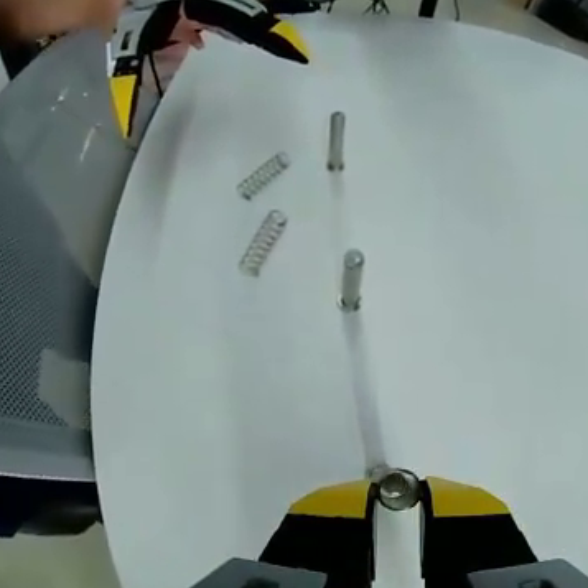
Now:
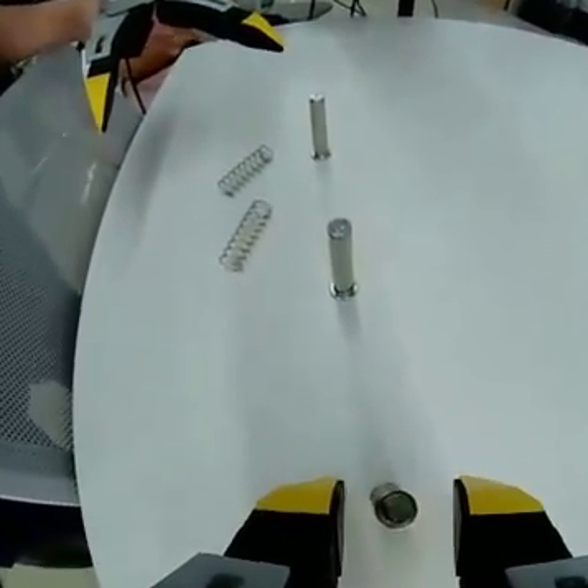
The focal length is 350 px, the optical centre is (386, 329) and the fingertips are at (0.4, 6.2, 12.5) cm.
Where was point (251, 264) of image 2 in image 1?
[265, 269]
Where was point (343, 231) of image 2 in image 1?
[357, 262]
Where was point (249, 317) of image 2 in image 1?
[262, 321]
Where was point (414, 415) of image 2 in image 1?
[402, 422]
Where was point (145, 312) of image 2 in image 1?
[163, 310]
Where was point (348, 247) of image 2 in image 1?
[359, 274]
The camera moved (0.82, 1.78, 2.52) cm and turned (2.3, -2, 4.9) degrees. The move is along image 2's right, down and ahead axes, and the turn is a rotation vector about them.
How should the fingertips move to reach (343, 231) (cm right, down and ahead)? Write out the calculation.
Same point in image 1: (357, 262)
Lens distortion: small
Without the rotation = (357, 262) rotated by (-2.3, 2, -4.9) degrees = (364, 279)
Disparity in y = 279 - 231 = 48 px
Pixels from centre = 279 - 329 = -50 px
Depth = (focal length · move down - pixels from centre · move ahead) / disparity = (350 · 1.78 - (-50) · 2.52) / 48 = (623 - (-126)) / 48 = 749 / 48 = 15.6 cm
Right of the camera ≈ -2.0 cm
Down from the camera ≈ -4.5 cm
Offset = (right, down, depth) - fingertips = (-2.0, -4.5, 15.6) - (0.4, 6.2, 12.5) = (-2.4, -10.7, 3.1) cm
Between the fingers? no
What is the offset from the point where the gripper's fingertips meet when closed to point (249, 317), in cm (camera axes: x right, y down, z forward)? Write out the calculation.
Same point in image 1: (262, 321)
Lens distortion: small
Without the rotation = (262, 321) rotated by (-2.3, 2, -4.9) degrees = (276, 345)
Disparity in y = 345 - 317 = 28 px
Pixels from centre = 345 - 329 = 16 px
Depth = (focal length · move down - pixels from centre · move ahead) / disparity = (350 · 1.78 - 16 · 2.52) / 28 = (623 - 40.32) / 28 = 582.68 / 28 = 20.8 cm
Right of the camera ≈ -8.6 cm
Down from the camera ≈ -0.8 cm
Offset = (right, down, depth) - fingertips = (-8.6, -0.8, 20.8) - (0.4, 6.2, 12.5) = (-9.0, -7.0, 8.3) cm
Between the fingers? no
